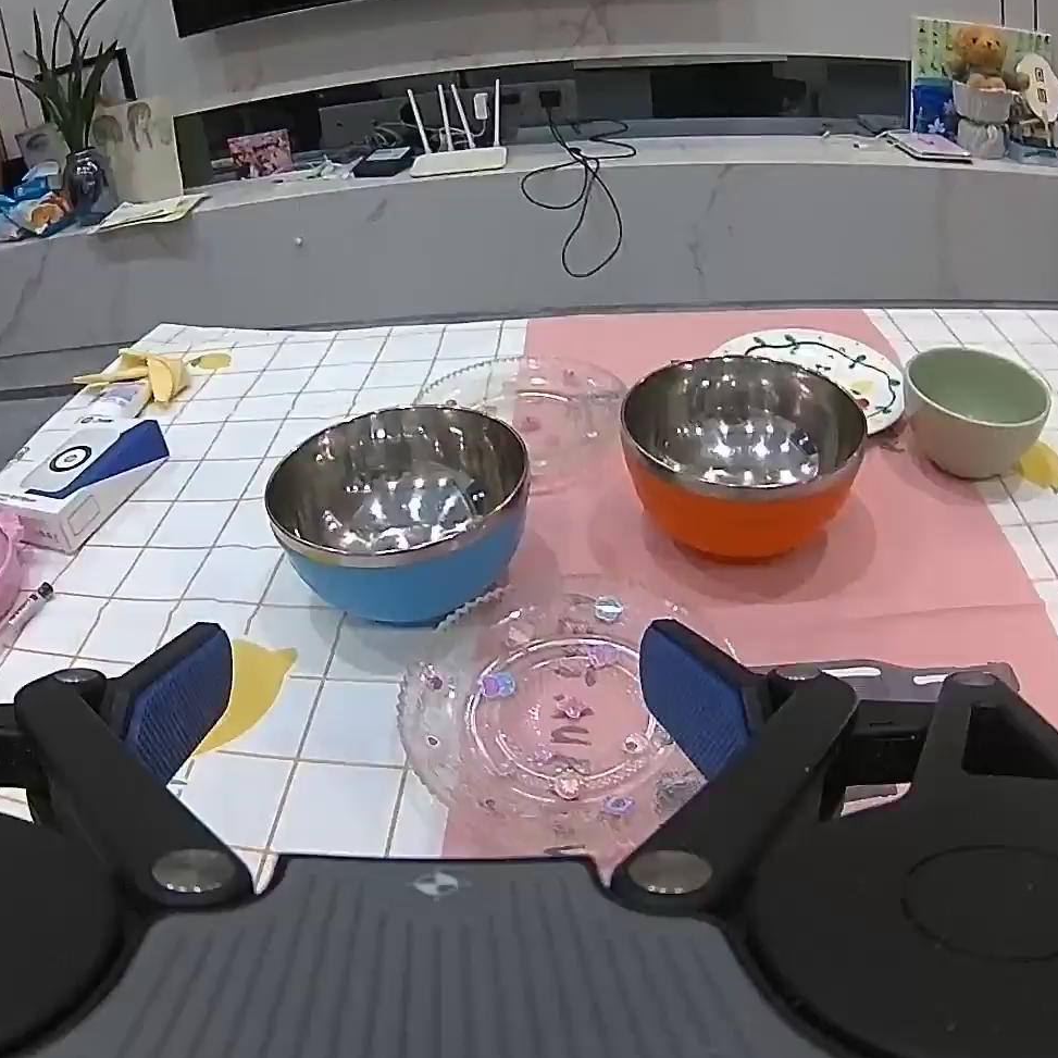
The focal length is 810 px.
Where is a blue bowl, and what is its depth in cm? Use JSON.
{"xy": [397, 512], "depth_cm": 41.0}
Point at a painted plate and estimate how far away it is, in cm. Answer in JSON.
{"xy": [862, 365], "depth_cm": 51.8}
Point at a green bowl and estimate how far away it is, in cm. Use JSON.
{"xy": [983, 428], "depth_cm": 37.2}
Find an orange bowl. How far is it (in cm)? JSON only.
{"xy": [742, 453], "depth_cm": 40.4}
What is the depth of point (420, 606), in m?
0.363
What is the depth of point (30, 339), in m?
1.942
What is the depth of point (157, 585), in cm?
44.7
